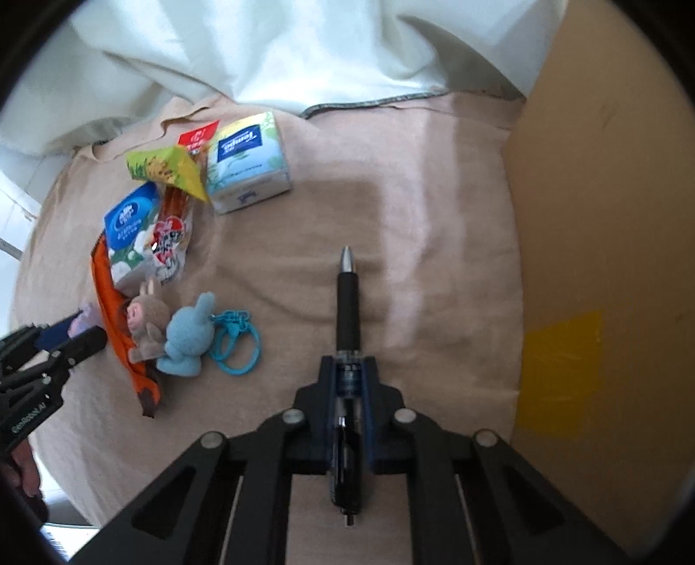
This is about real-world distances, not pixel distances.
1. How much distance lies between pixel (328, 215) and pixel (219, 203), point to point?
Straight line: 6.9 cm.
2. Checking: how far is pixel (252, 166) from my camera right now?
Around 14.0 cm.
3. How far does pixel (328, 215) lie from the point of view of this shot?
It's about 14.6 cm away.
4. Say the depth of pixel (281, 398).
Roughly 11.8 cm from the viewpoint.
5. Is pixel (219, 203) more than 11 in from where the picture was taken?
no
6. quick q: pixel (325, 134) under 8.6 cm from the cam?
no
